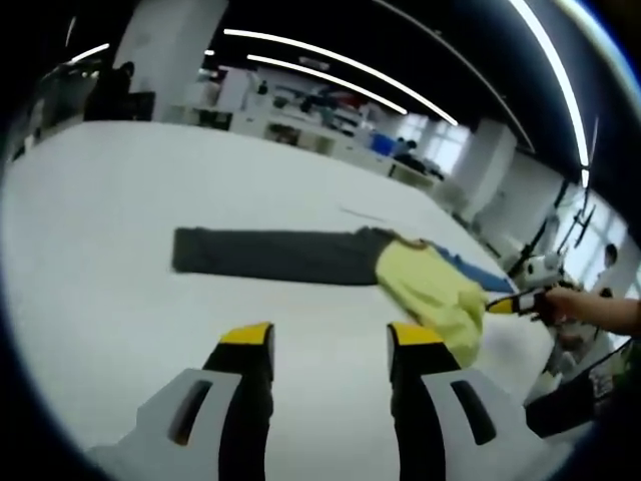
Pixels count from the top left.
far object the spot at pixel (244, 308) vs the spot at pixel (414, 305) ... The spot at pixel (414, 305)
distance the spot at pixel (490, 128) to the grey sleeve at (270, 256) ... 5.1 metres
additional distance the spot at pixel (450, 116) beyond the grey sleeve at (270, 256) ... 4.0 metres
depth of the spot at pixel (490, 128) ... 3.1 metres
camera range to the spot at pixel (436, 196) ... 2.5 metres
